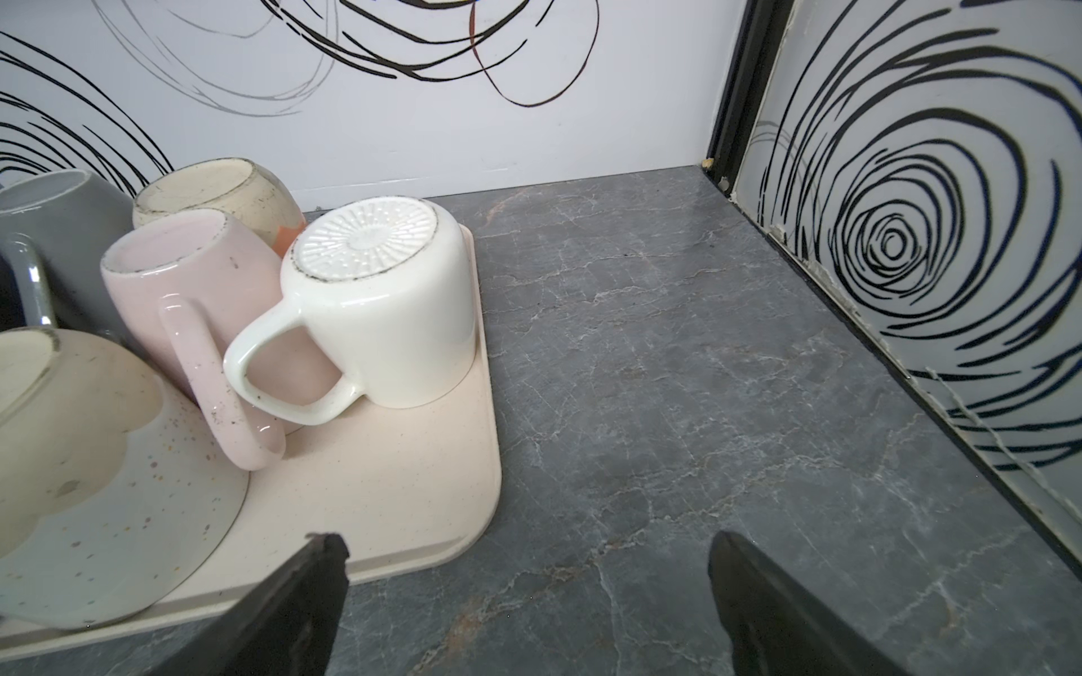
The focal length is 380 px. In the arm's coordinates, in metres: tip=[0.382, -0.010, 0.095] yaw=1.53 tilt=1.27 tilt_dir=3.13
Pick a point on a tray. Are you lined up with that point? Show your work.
Tray: at (389, 477)
Going straight down, the gripper lands at: (539, 630)
Error right in the image ~ -0.080 m
Error up in the image ~ 0.064 m
Image right, in the arm's axes = (cos(yaw), sin(yaw)) = (cos(1.53), sin(1.53)) = (0.041, 0.999)
Image up, in the arm's axes = (-sin(yaw), cos(yaw)) = (-0.999, 0.041)
Move = error right * image right + error up * image up = -0.080 * (0.041, 0.999) + 0.064 * (-0.999, 0.041) = (-0.067, -0.077) m
New position = tip + move = (0.382, -0.010) + (-0.067, -0.077) = (0.315, -0.087) m
Length of the move = sqrt((-0.067)**2 + (-0.077)**2) = 0.102 m
Lined up (within 0.02 m)? 0.102 >= 0.02, so no
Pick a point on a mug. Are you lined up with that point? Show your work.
Mug: at (377, 280)
Going straight down, the gripper lands at: (539, 630)
Error right in the image ~ -0.070 m
Error up in the image ~ 0.111 m
Image right, in the arm's axes = (cos(yaw), sin(yaw)) = (cos(1.53), sin(1.53)) = (0.041, 0.999)
Image up, in the arm's axes = (-sin(yaw), cos(yaw)) = (-0.999, 0.041)
Move = error right * image right + error up * image up = -0.070 * (0.041, 0.999) + 0.111 * (-0.999, 0.041) = (-0.114, -0.065) m
New position = tip + move = (0.382, -0.010) + (-0.114, -0.065) = (0.268, -0.075) m
Length of the move = sqrt((-0.114)**2 + (-0.065)**2) = 0.131 m
Lined up (within 0.02 m)? 0.131 >= 0.02, so no
